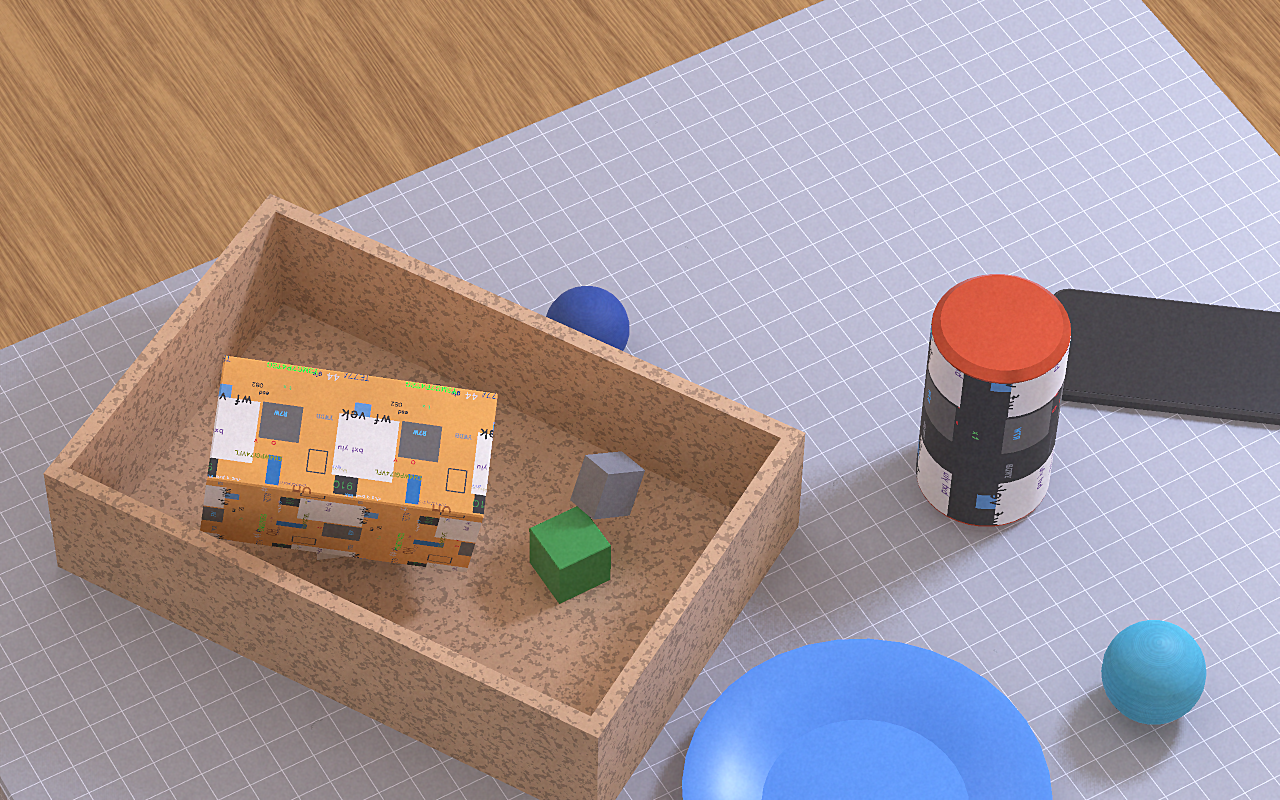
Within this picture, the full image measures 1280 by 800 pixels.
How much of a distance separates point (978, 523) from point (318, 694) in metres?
0.333

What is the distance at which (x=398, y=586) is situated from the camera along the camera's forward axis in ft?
6.937

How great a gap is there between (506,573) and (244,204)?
104.2 centimetres

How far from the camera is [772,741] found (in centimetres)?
205.8

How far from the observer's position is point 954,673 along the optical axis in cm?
207.2

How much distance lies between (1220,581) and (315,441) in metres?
0.449

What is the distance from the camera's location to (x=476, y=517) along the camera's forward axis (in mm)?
2024

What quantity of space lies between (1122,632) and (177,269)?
117.4cm

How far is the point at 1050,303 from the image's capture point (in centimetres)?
207.5

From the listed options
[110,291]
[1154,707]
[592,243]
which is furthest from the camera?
[110,291]

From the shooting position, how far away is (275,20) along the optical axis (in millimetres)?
3225

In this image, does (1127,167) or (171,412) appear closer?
(171,412)

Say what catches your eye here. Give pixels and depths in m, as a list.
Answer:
- ball (1153,672): 2.040 m
- box (348,464): 2.023 m

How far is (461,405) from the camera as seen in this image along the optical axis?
204.1 cm

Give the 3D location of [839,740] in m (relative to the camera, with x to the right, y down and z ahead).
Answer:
(0.094, 0.160, 2.062)

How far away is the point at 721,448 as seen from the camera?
211.4cm

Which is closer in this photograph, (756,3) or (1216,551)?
(1216,551)

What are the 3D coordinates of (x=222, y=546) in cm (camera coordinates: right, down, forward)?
(-19.4, 6.8, 203.8)
